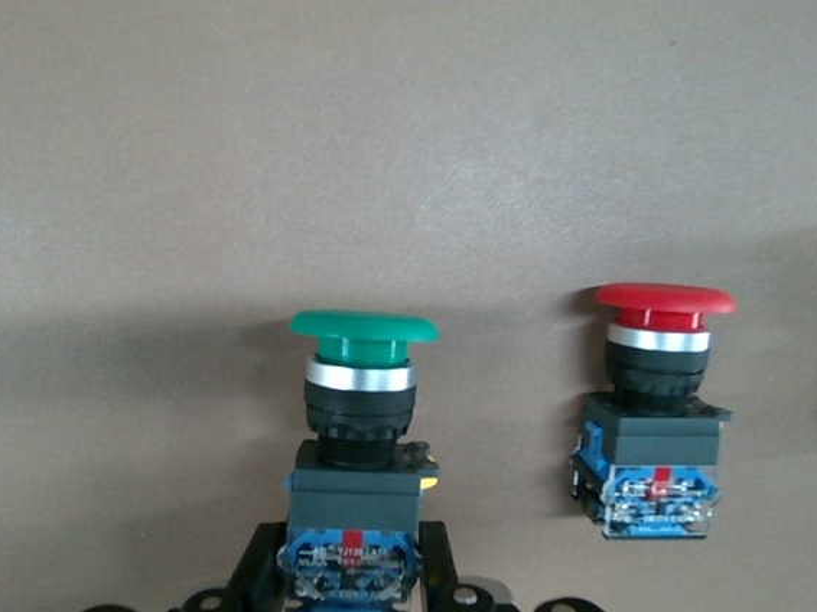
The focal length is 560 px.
Q: If the robot kept only the left half of the image, would the red-capped button at (x=648, y=306) still be visible? Return JSON.
A: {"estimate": "no"}
Q: Sweeping across the picture rightward, which of the red-capped button at (x=648, y=306) or the green-capped button at (x=357, y=339) gets touched first? Return JSON.
A: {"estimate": "the green-capped button"}
